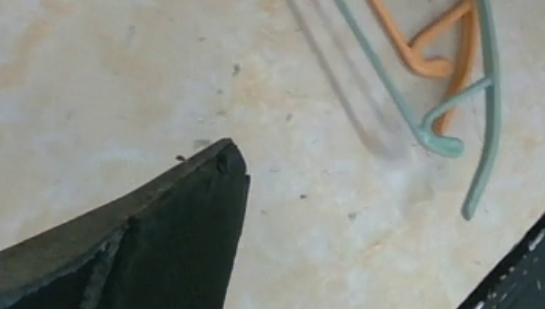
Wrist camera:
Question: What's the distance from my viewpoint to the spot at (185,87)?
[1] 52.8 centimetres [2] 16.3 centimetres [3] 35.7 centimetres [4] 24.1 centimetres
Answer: 3

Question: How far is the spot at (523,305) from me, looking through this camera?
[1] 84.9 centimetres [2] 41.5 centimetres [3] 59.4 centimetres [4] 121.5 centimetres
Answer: 2

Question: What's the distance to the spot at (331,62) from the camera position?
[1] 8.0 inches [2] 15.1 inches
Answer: 2

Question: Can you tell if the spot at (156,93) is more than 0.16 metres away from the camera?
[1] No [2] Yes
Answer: 2

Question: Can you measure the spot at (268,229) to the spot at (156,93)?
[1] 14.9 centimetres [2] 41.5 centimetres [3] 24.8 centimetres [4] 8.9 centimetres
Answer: 4

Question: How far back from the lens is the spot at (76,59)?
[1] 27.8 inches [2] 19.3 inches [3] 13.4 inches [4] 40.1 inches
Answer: 3

